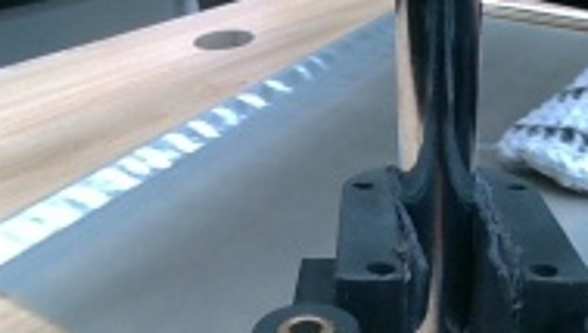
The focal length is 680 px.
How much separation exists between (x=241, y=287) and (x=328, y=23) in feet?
1.183

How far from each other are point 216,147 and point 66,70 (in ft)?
0.666

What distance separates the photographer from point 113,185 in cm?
38.0

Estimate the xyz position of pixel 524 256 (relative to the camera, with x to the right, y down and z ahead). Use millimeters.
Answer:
(28, 11, 79)

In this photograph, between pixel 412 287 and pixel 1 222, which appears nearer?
pixel 412 287

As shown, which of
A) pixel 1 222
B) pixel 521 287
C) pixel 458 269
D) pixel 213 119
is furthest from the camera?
pixel 213 119

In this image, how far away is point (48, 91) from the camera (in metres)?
0.514

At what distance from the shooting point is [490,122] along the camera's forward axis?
0.405m

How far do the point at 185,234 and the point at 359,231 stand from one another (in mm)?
251

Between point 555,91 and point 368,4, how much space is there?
252 mm

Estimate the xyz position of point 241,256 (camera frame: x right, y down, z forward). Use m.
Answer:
(-0.023, 0.041, 0.311)

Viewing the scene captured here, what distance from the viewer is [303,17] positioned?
62.4cm

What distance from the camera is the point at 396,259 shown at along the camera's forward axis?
8.1 cm

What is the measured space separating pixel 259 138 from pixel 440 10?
33.3 cm

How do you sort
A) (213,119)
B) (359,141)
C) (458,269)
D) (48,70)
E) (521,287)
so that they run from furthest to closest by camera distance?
(48,70) → (213,119) → (359,141) → (458,269) → (521,287)

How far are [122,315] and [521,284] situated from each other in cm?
23.5

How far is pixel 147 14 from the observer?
1876mm

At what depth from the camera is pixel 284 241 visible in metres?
0.317

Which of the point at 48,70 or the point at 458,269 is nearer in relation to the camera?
the point at 458,269

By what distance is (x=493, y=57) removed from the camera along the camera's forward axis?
501 millimetres

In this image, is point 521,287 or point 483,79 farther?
point 483,79

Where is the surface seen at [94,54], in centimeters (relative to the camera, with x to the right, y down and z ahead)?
(-16.0, -9.1, 57.6)

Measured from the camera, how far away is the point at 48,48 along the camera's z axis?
177.4 centimetres
